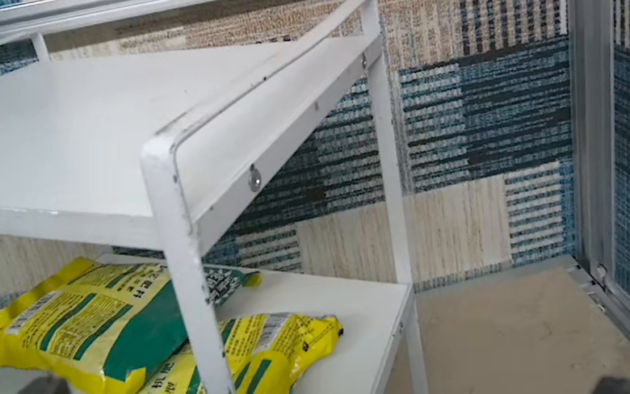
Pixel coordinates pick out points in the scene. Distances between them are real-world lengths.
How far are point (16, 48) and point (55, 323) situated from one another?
29.0 centimetres

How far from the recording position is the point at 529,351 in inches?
22.58

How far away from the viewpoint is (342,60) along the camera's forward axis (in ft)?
0.935

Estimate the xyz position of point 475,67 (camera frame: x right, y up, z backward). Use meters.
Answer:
(0.182, 0.139, -0.597)

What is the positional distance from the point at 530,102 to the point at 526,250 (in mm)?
183

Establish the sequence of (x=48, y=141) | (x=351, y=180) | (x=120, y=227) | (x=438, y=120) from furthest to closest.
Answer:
(x=351, y=180) > (x=438, y=120) > (x=48, y=141) > (x=120, y=227)

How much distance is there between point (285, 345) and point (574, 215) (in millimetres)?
500

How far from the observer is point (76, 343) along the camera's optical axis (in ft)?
1.215

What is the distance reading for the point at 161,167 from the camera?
15.7 cm

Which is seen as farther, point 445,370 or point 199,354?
point 445,370

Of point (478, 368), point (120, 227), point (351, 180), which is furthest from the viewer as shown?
point (351, 180)

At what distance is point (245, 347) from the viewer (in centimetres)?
34.4

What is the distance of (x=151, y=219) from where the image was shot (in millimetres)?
177

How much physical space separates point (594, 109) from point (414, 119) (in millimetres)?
200

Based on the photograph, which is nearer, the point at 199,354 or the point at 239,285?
the point at 199,354

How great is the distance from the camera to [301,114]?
0.230 meters

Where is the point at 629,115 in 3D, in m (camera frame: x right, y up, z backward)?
(0.337, 0.083, -0.566)

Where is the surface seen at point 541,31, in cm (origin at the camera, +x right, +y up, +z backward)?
(25.6, 17.4, -58.5)

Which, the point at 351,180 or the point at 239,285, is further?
the point at 351,180

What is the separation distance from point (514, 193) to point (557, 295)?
0.117 metres

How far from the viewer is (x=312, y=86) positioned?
256 mm

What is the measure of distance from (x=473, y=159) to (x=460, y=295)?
0.151m

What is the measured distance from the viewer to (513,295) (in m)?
0.649
